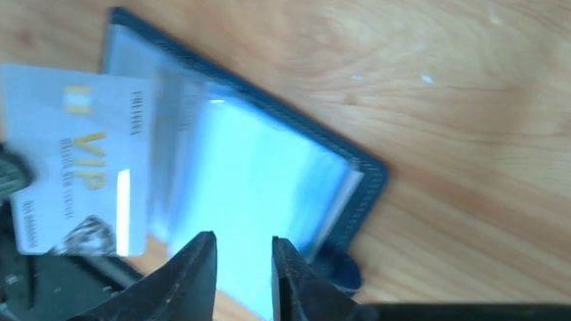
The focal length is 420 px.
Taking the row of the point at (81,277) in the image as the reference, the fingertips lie above it.
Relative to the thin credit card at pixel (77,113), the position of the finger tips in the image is lower.
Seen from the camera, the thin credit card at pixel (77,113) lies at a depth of 0.161 meters.
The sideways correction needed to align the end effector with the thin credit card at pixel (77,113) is 0.064 meters to the left.
